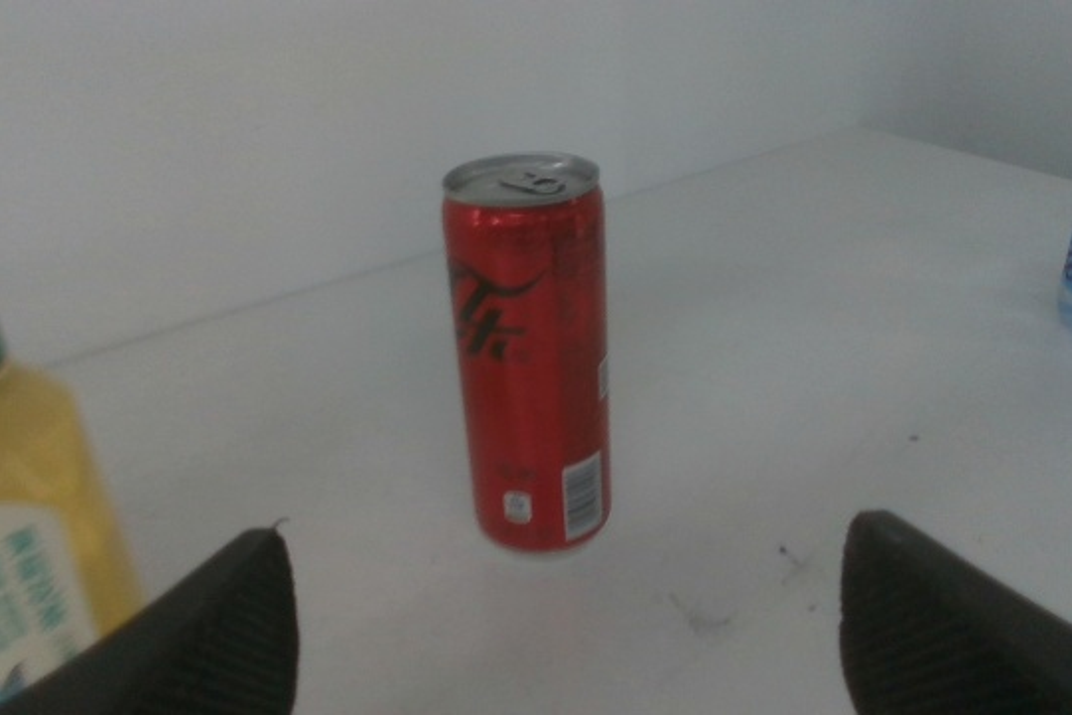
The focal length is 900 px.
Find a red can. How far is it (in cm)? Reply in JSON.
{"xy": [525, 237], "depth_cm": 28.9}
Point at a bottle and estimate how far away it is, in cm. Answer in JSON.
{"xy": [16, 574], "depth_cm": 21.3}
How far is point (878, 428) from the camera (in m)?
0.429
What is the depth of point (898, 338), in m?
0.501
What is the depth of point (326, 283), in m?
0.610
